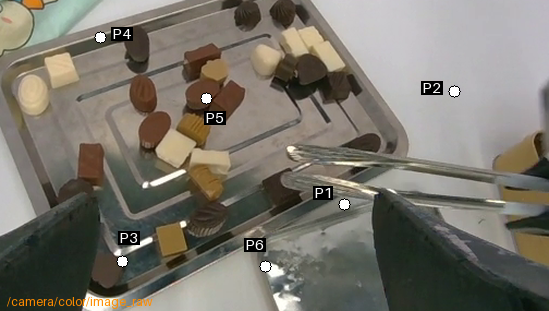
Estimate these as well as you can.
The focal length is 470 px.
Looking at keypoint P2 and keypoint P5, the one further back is keypoint P2.
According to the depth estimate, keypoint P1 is 447 mm from the camera.
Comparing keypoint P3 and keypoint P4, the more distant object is keypoint P4.
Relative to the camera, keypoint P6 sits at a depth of 400 mm.
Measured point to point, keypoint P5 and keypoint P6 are 162 mm apart.
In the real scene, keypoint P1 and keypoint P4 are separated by 287 mm, point to point.
